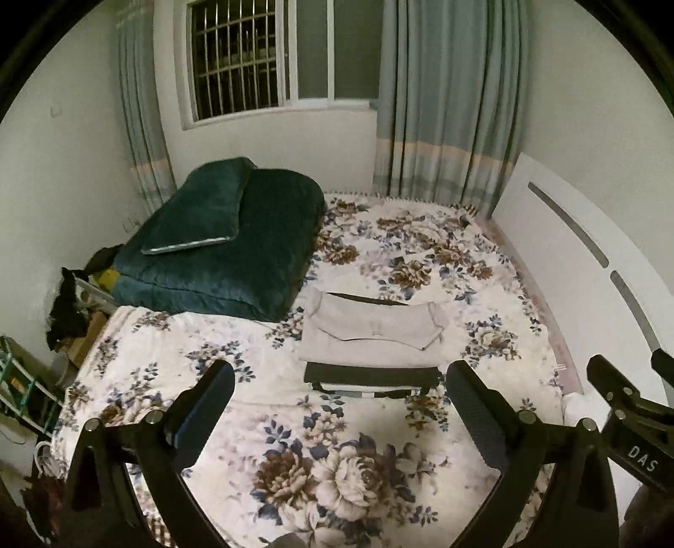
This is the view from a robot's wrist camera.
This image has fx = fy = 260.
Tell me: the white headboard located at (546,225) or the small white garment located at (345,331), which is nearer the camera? the small white garment
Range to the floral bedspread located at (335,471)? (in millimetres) 471 millimetres
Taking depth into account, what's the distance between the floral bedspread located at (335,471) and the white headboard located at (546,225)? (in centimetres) 127.4 centimetres
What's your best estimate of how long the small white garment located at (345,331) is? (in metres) 0.319 metres
